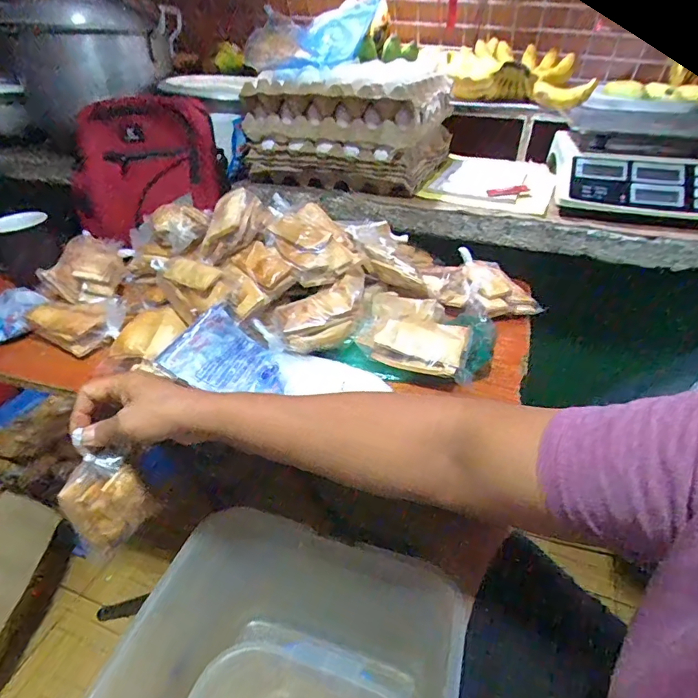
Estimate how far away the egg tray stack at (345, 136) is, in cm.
82.3
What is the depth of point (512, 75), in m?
0.84
